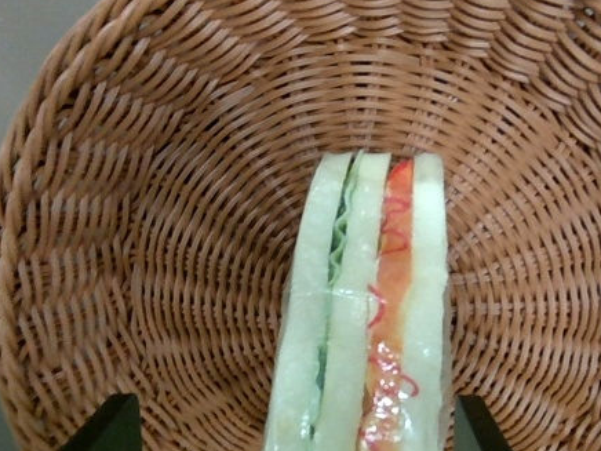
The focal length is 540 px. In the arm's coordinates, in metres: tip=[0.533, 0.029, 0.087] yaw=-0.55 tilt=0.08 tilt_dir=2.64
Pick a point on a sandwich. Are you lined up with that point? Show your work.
Sandwich: at (365, 348)
Spot straight below the gripper: (301, 403)
Error right in the picture ≈ 0.019 m
Error up in the picture ≈ 0.016 m
Picture right, in the arm's axes = (cos(yaw), sin(yaw)) = (cos(-0.55), sin(-0.55)) = (0.853, -0.523)
Picture up, in the arm's axes = (-sin(yaw), cos(yaw)) = (0.523, 0.853)
Move = error right × picture right + error up × picture up = 0.019 × (0.853, -0.523) + 0.016 × (0.523, 0.853) = (0.025, 0.004) m
New position = tip + move = (0.533, 0.029) + (0.025, 0.004) = (0.558, 0.033) m
Distance to move = √(0.025² + 0.004²) = 0.025 m
Lined up (within 0.02 m)? 0.025 ≥ 0.02, so no
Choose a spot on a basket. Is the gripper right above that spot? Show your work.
Basket: at (172, 170)
Spot straight below the gripper: (301, 403)
Error right in the picture ≈ -0.066 m
Error up in the picture ≈ 0.067 m
Picture right, in the arm's axes = (cos(yaw), sin(yaw)) = (cos(-0.55), sin(-0.55)) = (0.853, -0.523)
Picture up, in the arm's axes = (-sin(yaw), cos(yaw)) = (0.523, 0.853)
Move = error right × picture right + error up × picture up = -0.066 × (0.853, -0.523) + 0.067 × (0.523, 0.853) = (-0.021, 0.092) m
New position = tip + move = (0.533, 0.029) + (-0.021, 0.092) = (0.512, 0.121) m
Distance to move = √((-0.021)² + 0.092²) = 0.094 m
Lined up (within 0.02 m)? 0.094 ≥ 0.02, so no
